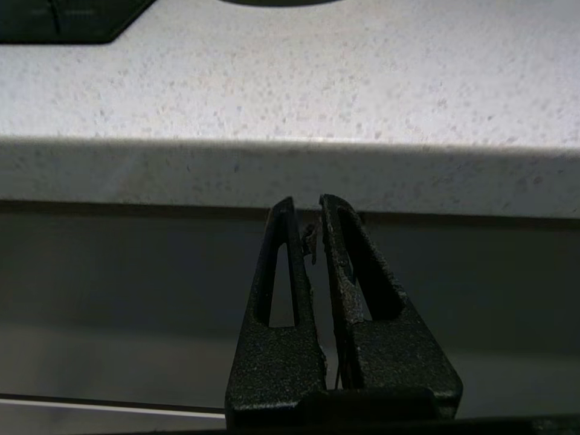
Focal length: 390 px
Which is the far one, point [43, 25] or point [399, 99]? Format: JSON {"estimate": "point [43, 25]"}
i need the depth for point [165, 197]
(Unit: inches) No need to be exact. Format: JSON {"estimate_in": 8}
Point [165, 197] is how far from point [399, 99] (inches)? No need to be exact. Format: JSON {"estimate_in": 5}
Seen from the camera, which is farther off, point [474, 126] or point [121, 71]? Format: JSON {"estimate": "point [121, 71]"}
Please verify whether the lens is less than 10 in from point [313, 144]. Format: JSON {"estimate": true}
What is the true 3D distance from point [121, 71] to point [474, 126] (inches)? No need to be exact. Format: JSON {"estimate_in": 8}
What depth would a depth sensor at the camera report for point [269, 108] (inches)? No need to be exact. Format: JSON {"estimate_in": 8}
